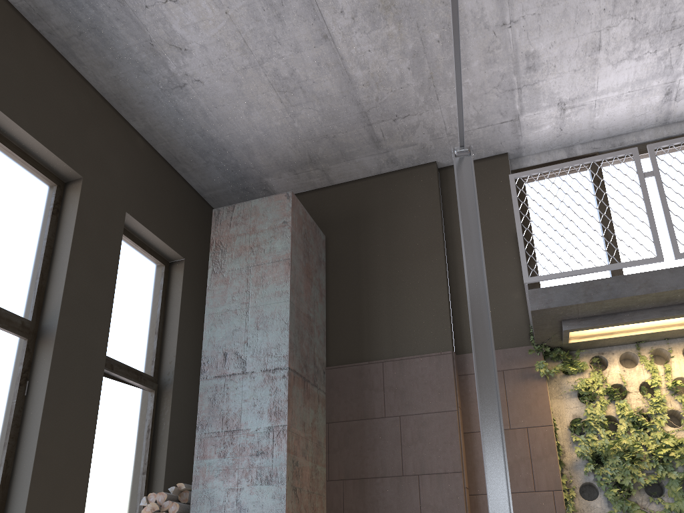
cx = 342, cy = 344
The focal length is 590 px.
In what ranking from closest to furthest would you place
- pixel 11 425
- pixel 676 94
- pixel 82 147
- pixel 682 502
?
1. pixel 11 425
2. pixel 682 502
3. pixel 82 147
4. pixel 676 94

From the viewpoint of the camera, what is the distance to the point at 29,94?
4.12 m

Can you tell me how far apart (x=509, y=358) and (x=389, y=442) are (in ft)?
4.07

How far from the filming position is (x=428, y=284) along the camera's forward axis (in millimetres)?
5309

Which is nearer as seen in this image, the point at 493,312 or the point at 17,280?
the point at 17,280

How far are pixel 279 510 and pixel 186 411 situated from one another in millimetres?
1668

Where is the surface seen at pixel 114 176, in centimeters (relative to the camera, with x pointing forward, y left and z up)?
(489, 190, 141)

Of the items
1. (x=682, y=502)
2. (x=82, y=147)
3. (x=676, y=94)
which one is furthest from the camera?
(x=676, y=94)

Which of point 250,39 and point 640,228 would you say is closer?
point 250,39

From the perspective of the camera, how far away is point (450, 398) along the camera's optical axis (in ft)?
16.0

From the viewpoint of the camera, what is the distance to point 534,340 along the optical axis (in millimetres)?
4668

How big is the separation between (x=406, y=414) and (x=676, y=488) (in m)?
2.07

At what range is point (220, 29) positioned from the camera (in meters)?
4.31

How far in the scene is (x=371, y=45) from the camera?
445 centimetres

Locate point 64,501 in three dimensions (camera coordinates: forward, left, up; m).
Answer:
(3.94, 1.86, -1.05)

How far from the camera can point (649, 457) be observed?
4456mm

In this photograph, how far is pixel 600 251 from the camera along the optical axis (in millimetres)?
5141

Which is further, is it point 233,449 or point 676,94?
point 676,94

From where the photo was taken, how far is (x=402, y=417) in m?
4.96

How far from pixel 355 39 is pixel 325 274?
2.10m

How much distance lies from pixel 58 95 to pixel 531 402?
14.3ft

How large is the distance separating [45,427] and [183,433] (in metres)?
1.57

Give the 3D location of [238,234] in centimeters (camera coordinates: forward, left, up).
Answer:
(520, 92, 98)
